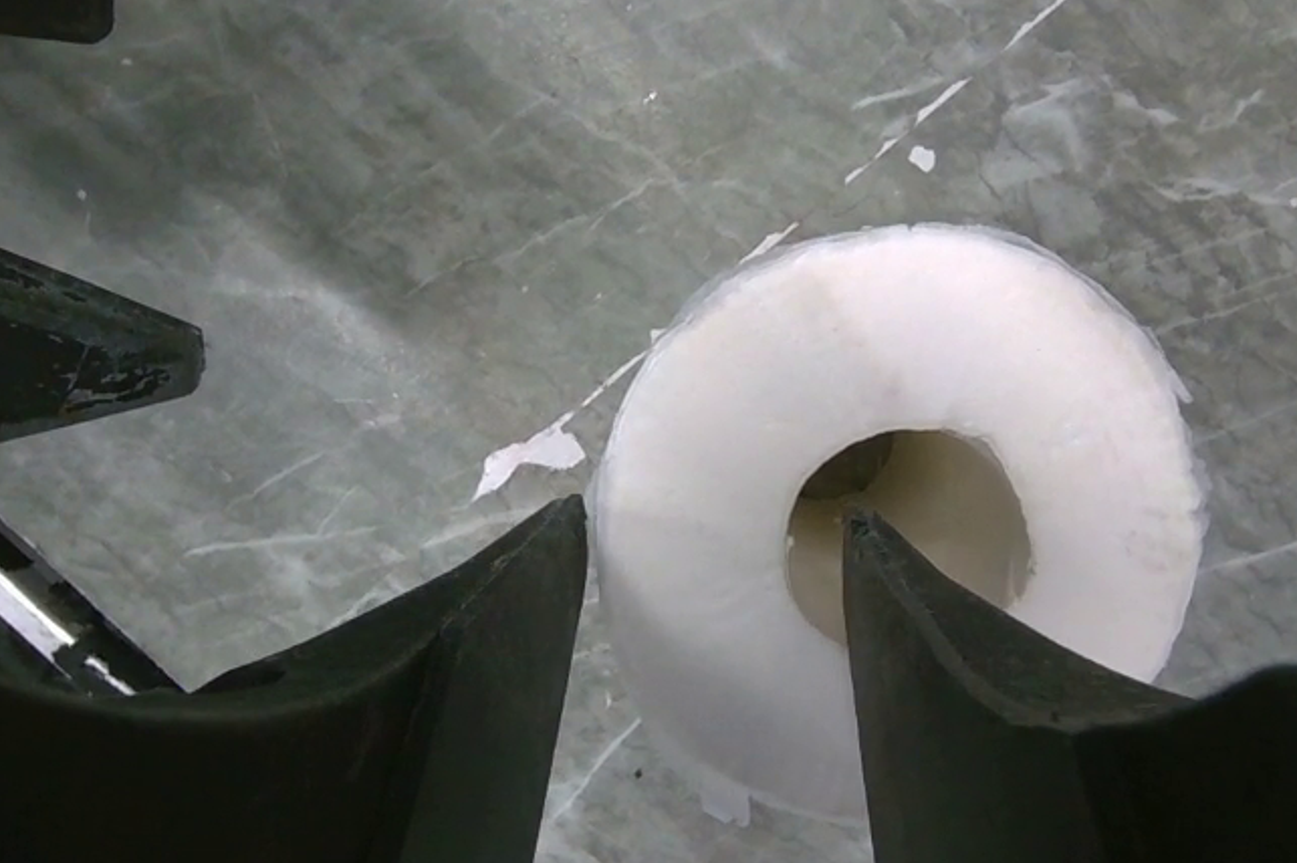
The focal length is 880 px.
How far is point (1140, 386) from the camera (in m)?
0.14
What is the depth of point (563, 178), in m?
0.23
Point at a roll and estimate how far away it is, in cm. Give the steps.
Location: (1001, 398)
Edge pixels: (615, 640), (1166, 361)
Span in pixels = sqrt((1166 - 615)^2 + (640 - 361)^2) = 618 px
True span: about 10.1 cm
Depth = focal length * true span / span in pixels = 880 * 10.1 / 618 = 14.4 cm
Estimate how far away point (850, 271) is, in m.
0.14
